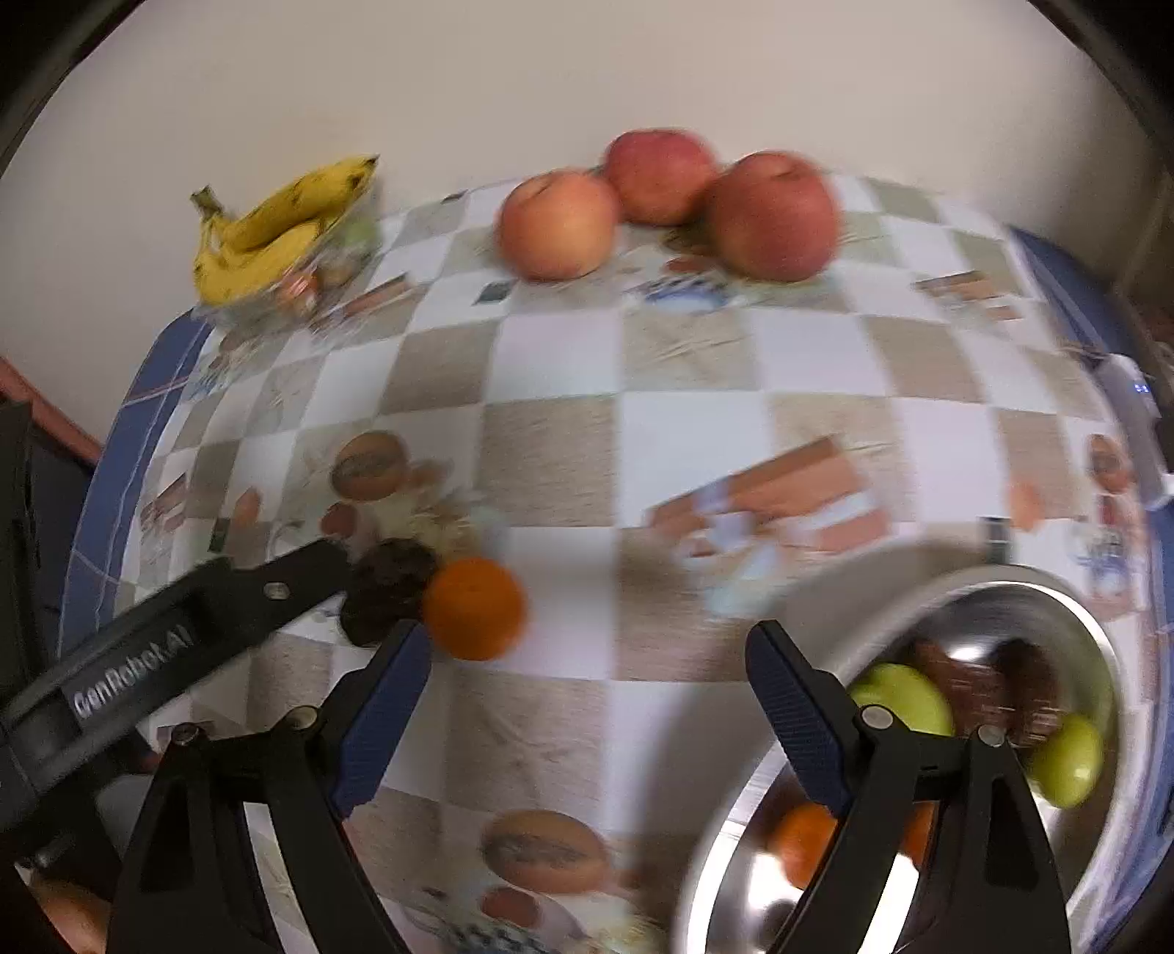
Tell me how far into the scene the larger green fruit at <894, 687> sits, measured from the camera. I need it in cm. About 11.3cm.
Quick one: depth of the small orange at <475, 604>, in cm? About 15.1cm.
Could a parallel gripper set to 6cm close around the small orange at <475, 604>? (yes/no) Yes.
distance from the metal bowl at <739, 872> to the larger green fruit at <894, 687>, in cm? About 8.5cm.
